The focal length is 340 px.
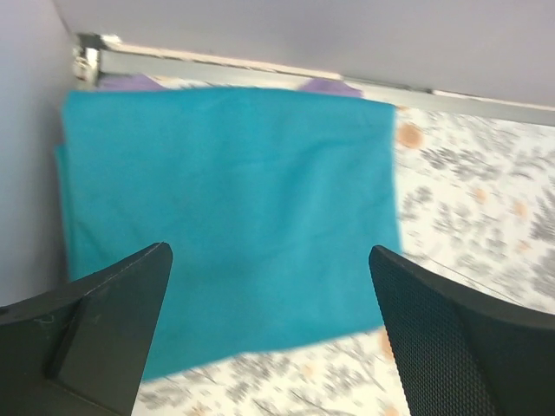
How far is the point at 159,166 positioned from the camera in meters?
0.238

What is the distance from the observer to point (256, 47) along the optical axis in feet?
1.050

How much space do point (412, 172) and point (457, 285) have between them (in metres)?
0.285

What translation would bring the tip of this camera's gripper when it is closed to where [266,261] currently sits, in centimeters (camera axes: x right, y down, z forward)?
(-0.2, 1.8, 9.8)

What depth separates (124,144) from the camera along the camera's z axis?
0.768ft

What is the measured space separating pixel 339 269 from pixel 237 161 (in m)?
0.116

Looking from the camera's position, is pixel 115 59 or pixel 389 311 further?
pixel 115 59

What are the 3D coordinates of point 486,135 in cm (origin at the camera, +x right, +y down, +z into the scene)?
(25.2, -8.8, 39.3)

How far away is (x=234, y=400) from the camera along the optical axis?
10.89 inches

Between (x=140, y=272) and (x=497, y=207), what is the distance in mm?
400

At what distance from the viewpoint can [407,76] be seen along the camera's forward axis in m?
0.372

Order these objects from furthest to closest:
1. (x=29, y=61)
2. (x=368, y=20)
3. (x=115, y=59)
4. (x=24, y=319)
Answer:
(x=115, y=59), (x=368, y=20), (x=29, y=61), (x=24, y=319)

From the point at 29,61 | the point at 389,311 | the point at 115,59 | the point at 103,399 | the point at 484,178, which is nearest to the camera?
the point at 103,399

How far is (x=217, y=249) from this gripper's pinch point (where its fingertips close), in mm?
98

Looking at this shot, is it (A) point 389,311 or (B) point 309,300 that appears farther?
(B) point 309,300

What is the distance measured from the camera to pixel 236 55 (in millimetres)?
333

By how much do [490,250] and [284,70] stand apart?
294 mm

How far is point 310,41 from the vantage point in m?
0.311

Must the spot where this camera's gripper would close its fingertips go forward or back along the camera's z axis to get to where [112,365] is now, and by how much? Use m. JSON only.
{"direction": "back", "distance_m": 0.051}

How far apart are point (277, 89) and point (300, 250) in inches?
4.99

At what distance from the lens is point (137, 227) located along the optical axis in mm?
233

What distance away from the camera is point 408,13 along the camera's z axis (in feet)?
0.899

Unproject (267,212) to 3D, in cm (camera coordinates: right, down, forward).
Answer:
(-0.2, 0.1, 25.1)

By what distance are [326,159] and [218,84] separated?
0.452 ft

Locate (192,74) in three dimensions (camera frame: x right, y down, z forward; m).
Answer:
(-0.075, -0.130, 0.323)

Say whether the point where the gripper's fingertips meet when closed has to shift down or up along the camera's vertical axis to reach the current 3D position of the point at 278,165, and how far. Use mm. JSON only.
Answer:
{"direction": "up", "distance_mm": 52}

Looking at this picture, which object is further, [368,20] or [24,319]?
[368,20]
